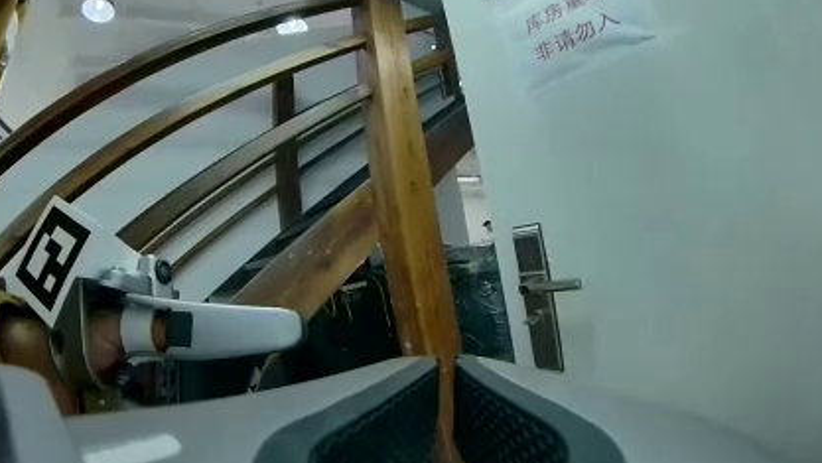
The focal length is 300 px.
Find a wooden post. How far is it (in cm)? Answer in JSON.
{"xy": [407, 223], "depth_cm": 93.2}
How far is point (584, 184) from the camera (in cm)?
56.2
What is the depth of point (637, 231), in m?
0.49
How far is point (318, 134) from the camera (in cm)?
226.4
